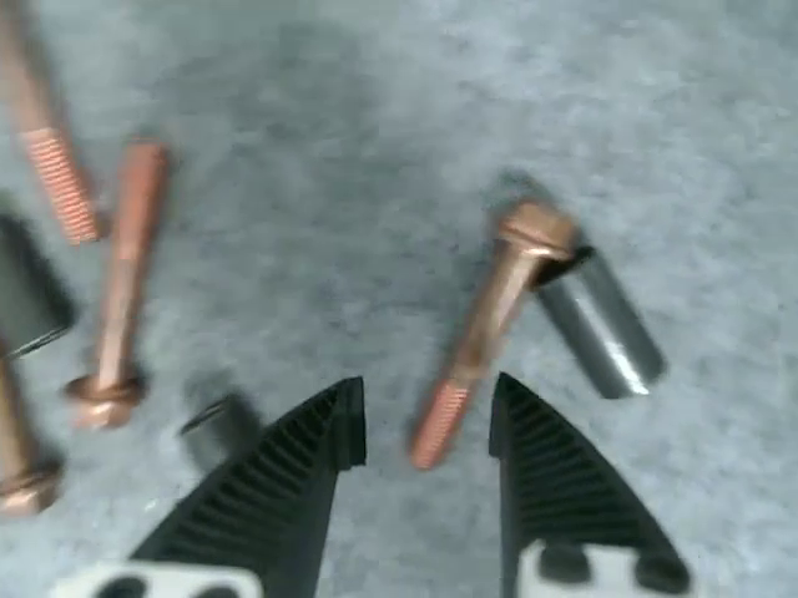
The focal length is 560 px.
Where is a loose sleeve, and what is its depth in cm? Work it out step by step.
Pixel: (599, 327)
Opposite edges: (564, 271), (644, 394)
Apparent size = √((644 − 564)² + (394 − 271)²) = 147 px
Actual size ≈ 3.5 cm
Depth = focal length × actual size / apparent size = 560 × 3.5 / 147 = 13.3 cm
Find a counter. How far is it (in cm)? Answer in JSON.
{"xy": [374, 111], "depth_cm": 13.9}
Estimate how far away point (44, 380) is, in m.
0.165
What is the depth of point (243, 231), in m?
0.149
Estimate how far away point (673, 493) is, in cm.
15.2
